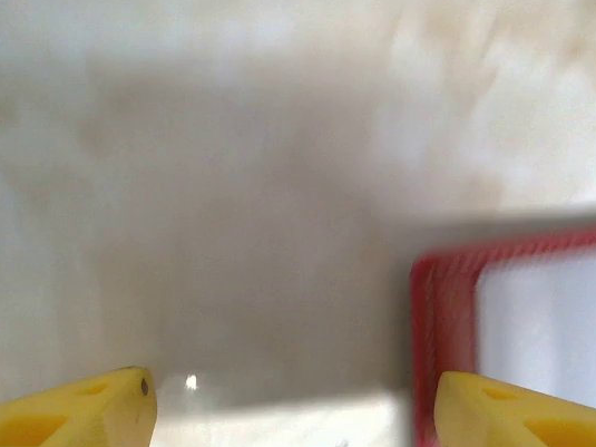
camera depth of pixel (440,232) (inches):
4.1
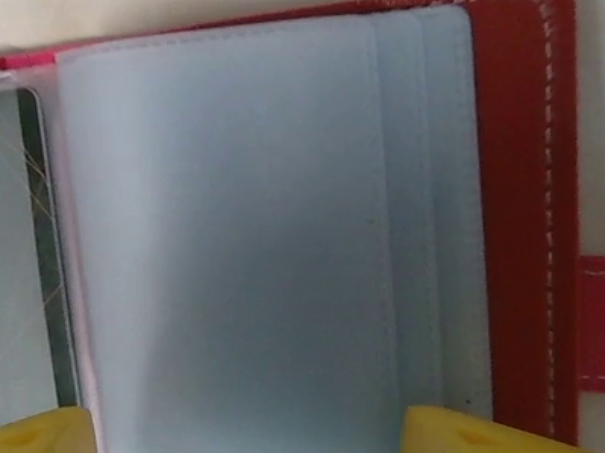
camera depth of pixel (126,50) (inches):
3.6
